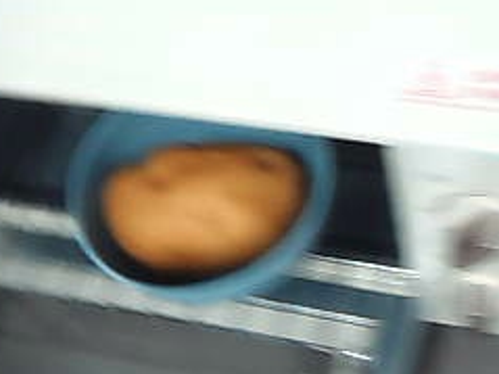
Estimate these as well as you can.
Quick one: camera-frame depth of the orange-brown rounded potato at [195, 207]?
~16.3 inches
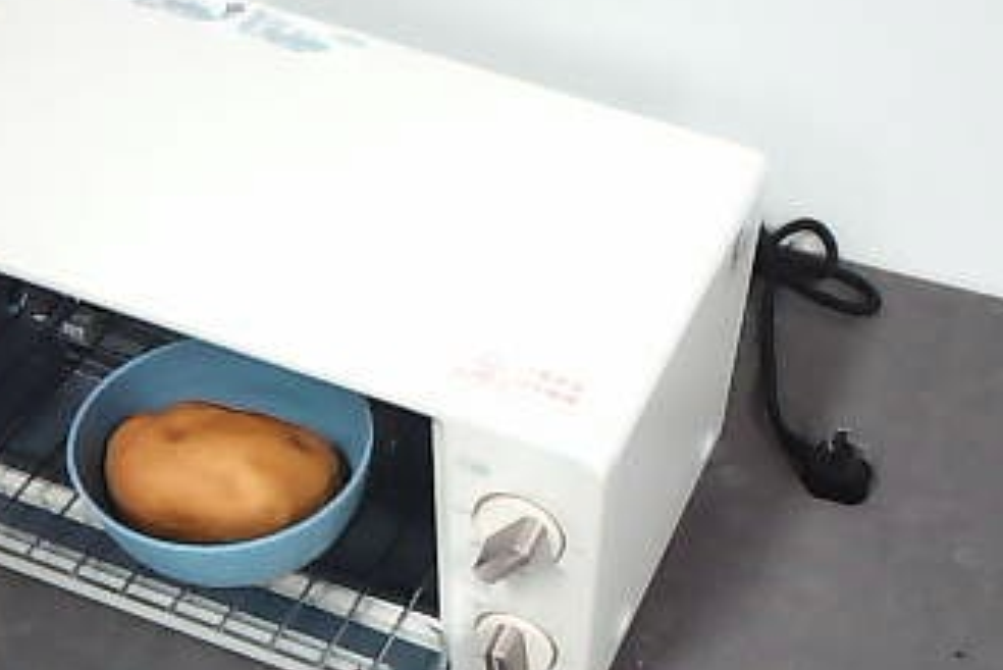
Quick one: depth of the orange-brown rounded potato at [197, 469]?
~21.4 inches
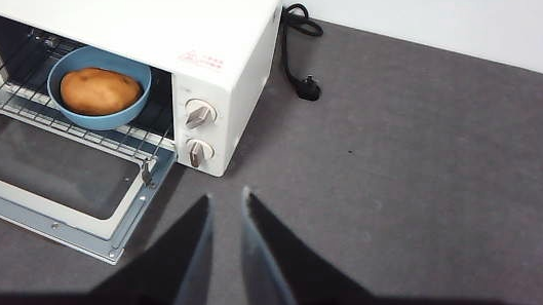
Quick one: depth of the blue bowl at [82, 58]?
~22.1 inches
